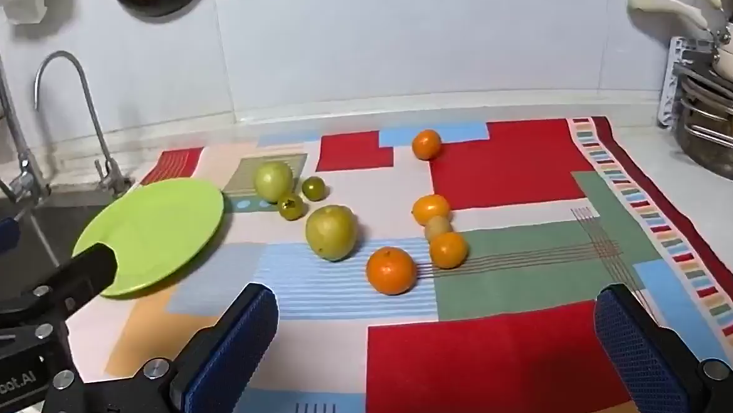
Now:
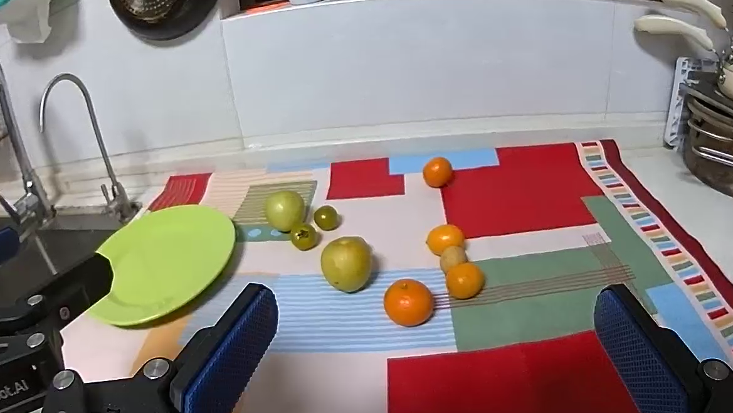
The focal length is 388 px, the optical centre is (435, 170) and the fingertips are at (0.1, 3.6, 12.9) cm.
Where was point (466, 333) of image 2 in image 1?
[448, 303]
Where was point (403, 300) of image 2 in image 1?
[385, 267]
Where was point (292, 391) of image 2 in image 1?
[272, 358]
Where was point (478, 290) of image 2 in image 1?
[462, 260]
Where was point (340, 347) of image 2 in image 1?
[321, 314]
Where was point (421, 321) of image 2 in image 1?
[403, 289]
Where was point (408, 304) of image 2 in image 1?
[390, 272]
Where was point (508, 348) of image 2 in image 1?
[491, 318]
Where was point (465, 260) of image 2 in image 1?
[450, 230]
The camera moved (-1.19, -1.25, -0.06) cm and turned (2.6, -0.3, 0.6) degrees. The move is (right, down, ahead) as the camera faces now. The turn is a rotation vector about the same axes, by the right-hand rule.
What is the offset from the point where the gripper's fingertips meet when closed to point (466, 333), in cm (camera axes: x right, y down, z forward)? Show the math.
Match in image 1: (448, 303)
Lens distortion: too large to triangulate
Estimated depth ≈ 30.3 cm
Right of the camera ≈ 2.5 cm
Down from the camera ≈ 13.6 cm
Offset = (right, down, depth) - fingertips = (2.5, 13.6, 30.3) - (0.1, 3.6, 12.9) = (2.4, 10.0, 17.4) cm
Between the fingers? no
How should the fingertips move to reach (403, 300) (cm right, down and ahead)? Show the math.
Match in image 1: (385, 267)
Lens distortion: small
Without the rotation = (385, 267) rotated by (-2.6, 0.3, -0.6) degrees = (388, 286)
Shift in x = 388 - 403 = -15 px
Pixels from centre = 388 - 435 = -47 px
Depth = (focal length · move right - pixels from centre · move ahead) / shift = (388 · (-1.19) - (-47) · (-0.06)) / (-15) = (-461.72 - 2.82) / (-15) = -464.54 / (-15) = 31.0 cm
Right of the camera ≈ -2.7 cm
Down from the camera ≈ 10.8 cm
Offset = (right, down, depth) - fingertips = (-2.7, 10.8, 31.0) - (0.1, 3.6, 12.9) = (-2.8, 7.2, 18.1) cm
Between the fingers? no
